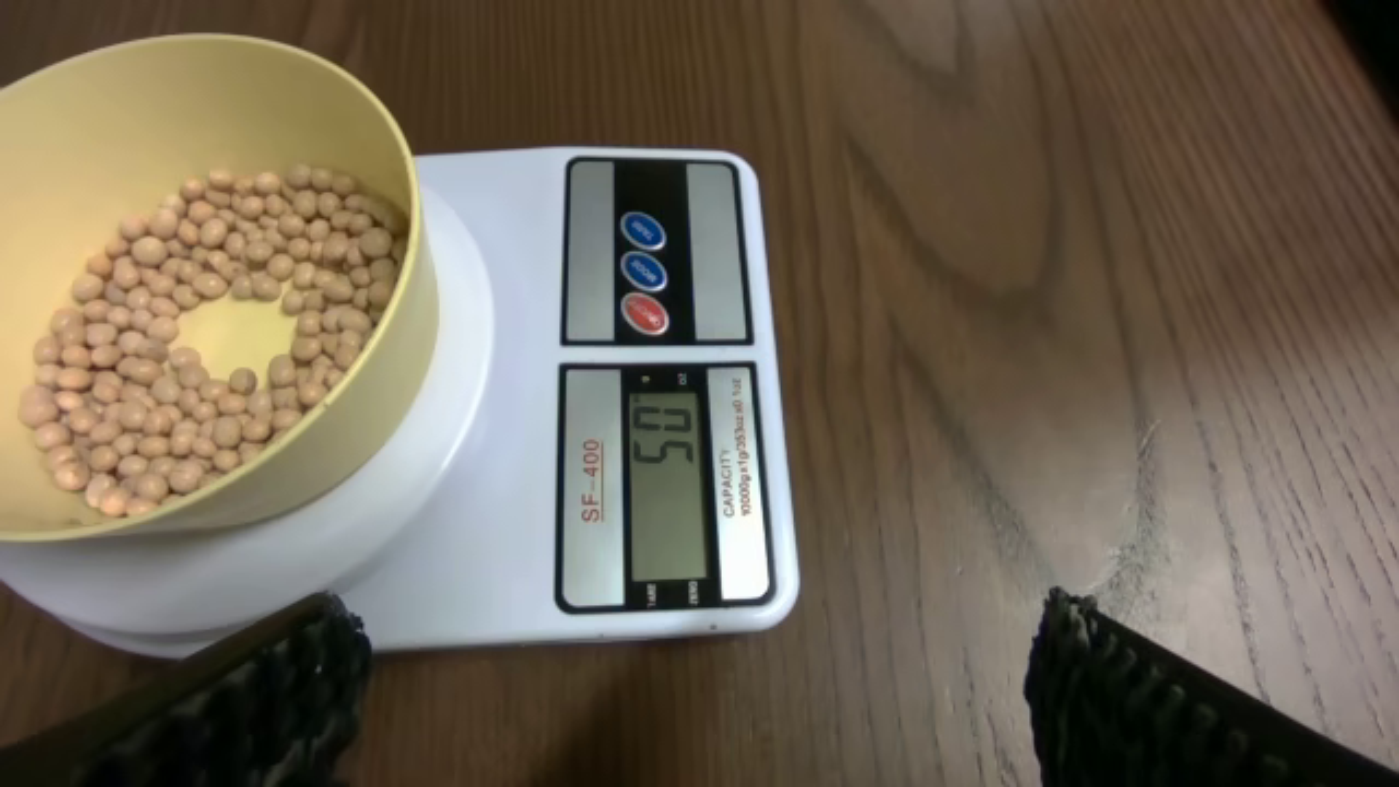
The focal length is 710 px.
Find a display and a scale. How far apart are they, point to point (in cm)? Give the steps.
Display: at (667, 549), depth ≈ 18.4 cm
Scale: at (560, 512), depth ≈ 18.5 cm
Offset across the image ≈ 2.9 cm
Depth offset = 18.5 - 18.4 = 0.1 cm
Total distance = sqrt(offset across the image^2 + depth offset^2) = sqrt(2.9^2 + 0.1^2) = 2.9 cm
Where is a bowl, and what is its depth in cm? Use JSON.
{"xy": [154, 110], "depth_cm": 17.7}
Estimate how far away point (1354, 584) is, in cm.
19.4
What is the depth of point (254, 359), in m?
0.182
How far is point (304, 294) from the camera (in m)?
0.186
